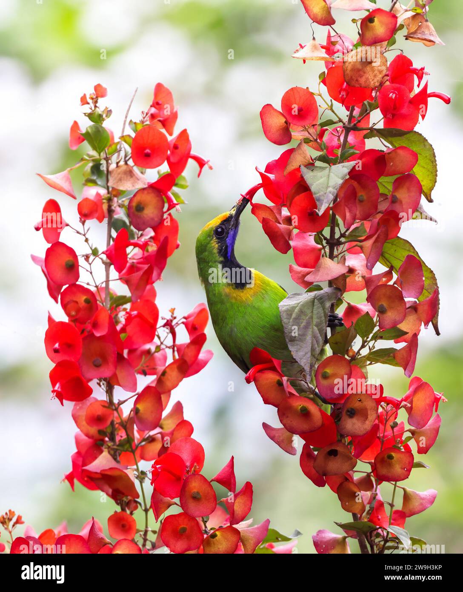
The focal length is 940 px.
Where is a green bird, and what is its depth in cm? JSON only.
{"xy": [244, 297], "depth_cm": 60.3}
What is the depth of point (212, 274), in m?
0.633
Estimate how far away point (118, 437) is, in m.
0.485
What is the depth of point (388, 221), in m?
0.414
